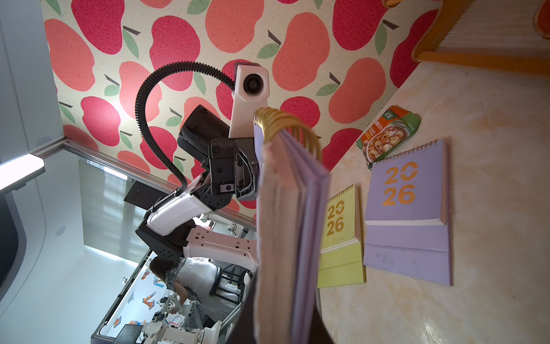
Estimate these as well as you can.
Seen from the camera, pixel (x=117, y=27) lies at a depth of 21 in.
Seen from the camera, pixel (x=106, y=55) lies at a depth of 23 in.
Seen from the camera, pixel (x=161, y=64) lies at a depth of 23 in.
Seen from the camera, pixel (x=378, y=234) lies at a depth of 15 in.
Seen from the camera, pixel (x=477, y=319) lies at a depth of 9 in.
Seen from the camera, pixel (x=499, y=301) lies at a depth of 8 in.
